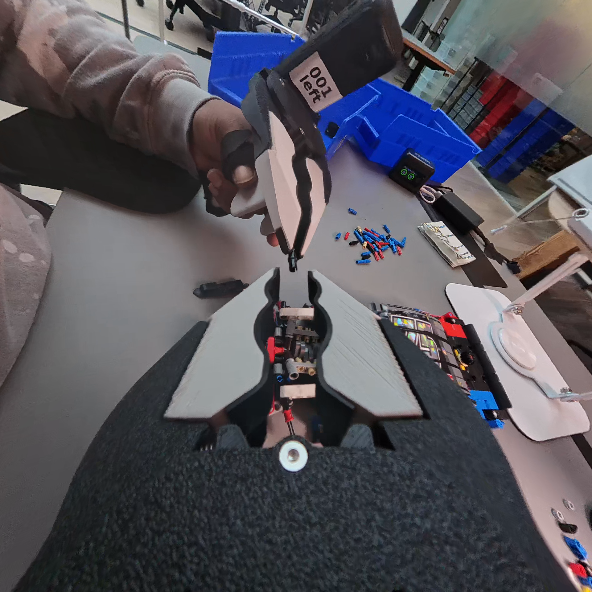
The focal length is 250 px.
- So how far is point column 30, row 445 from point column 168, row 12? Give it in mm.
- 3881 mm
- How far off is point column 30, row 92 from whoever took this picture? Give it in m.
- About 0.241 m.
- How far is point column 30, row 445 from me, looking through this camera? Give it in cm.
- Approximately 14.4 cm.
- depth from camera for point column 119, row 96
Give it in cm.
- Around 23.4 cm.
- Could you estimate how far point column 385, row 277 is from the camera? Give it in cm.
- It's 35.8 cm away.
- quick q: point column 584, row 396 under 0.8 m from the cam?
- Yep
